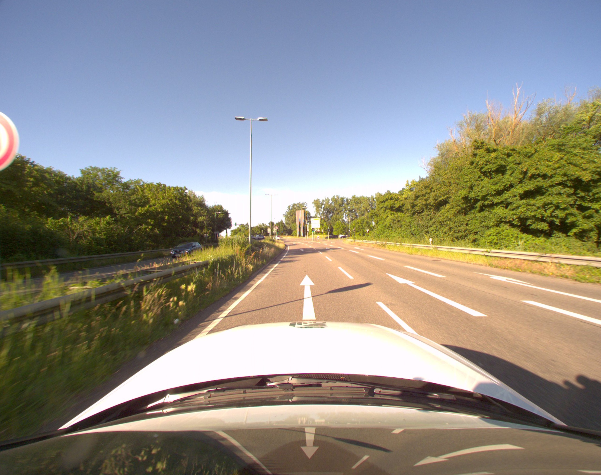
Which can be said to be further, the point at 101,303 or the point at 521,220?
the point at 521,220

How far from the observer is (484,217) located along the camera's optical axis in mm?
15501

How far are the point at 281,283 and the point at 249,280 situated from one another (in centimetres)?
138

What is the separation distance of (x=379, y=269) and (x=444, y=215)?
1434 cm

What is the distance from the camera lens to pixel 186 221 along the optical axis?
32.9 meters

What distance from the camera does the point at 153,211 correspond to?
27367mm

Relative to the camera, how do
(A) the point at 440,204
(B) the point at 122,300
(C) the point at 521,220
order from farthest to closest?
1. (A) the point at 440,204
2. (C) the point at 521,220
3. (B) the point at 122,300

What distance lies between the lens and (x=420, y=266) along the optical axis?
10691 millimetres

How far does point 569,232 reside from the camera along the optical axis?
13.0 metres

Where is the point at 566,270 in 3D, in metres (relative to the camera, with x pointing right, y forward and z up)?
(8.78, 7.55, -1.12)

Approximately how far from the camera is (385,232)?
32.6 metres

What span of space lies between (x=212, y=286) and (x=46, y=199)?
4360 centimetres

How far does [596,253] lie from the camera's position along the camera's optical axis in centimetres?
695

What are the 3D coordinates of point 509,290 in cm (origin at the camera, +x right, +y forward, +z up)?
(536, 590, -140)

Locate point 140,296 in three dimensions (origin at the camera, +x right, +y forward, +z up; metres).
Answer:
(-3.36, 4.61, -1.22)

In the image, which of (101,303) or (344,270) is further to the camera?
(344,270)

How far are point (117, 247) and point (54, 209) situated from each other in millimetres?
18851

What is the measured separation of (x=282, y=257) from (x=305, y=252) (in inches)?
175

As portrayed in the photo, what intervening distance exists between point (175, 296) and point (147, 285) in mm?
558

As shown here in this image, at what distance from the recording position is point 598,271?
6.71m

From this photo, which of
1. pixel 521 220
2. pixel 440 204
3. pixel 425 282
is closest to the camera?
pixel 425 282

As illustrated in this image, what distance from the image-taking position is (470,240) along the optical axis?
55.4 ft

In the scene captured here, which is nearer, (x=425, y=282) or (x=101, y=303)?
(x=101, y=303)
